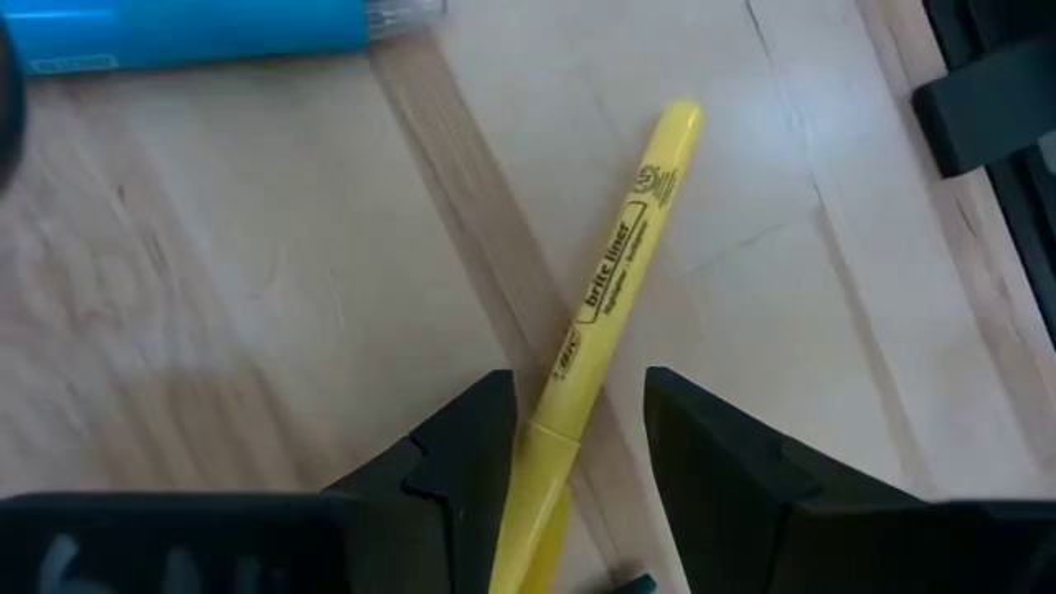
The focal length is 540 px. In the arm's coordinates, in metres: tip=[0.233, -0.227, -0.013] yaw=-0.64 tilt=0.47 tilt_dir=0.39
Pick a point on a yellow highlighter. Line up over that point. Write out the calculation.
Yellow highlighter: pixel (614, 271)
Spot straight below the gripper: (580, 395)
Error right in the image ≈ 0.002 m
Error up in the image ≈ 0.024 m
Image right, in the arm's axes = (cos(yaw), sin(yaw)) = (cos(-0.64), sin(-0.64)) = (0.802, -0.597)
Image up, in the arm's axes = (-sin(yaw), cos(yaw)) = (0.597, 0.802)
Move = error right × image right + error up × image up = 0.002 × (0.802, -0.597) + 0.024 × (0.597, 0.802) = (0.016, 0.018) m
New position = tip + move = (0.233, -0.227) + (0.016, 0.018) = (0.249, -0.209) m
Length of the move = √(0.016² + 0.018²) = 0.024 m
Lined up before moving (within 0.02 m)? 0.024 ≥ 0.02, so no
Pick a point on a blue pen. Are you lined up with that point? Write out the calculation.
Blue pen: pixel (197, 25)
Spot straight below the gripper: (580, 395)
Error right in the image ≈ -0.069 m
Error up in the image ≈ 0.062 m
Image right, in the arm's axes = (cos(yaw), sin(yaw)) = (cos(-0.64), sin(-0.64)) = (0.802, -0.597)
Image up, in the arm's axes = (-sin(yaw), cos(yaw)) = (0.597, 0.802)
Move = error right × image right + error up × image up = -0.069 × (0.802, -0.597) + 0.062 × (0.597, 0.802) = (-0.018, 0.091) m
New position = tip + move = (0.233, -0.227) + (-0.018, 0.091) = (0.215, -0.136) m
Length of the move = √((-0.018)² + 0.091²) = 0.093 m
Lined up (within 0.02 m)? 0.093 ≥ 0.02, so no
